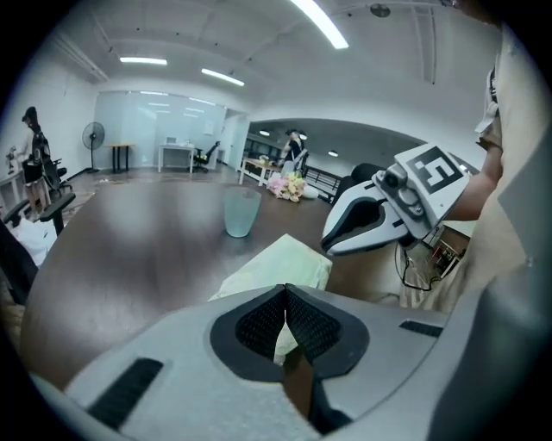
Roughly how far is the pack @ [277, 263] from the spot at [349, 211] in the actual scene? 122 millimetres
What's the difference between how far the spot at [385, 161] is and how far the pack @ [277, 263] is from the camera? 3796 millimetres
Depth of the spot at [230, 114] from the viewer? 4509 millimetres
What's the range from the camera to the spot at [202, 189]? 478 millimetres
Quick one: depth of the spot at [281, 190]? 672 millimetres
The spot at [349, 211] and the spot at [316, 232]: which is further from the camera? The spot at [316, 232]
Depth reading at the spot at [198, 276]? 171 millimetres
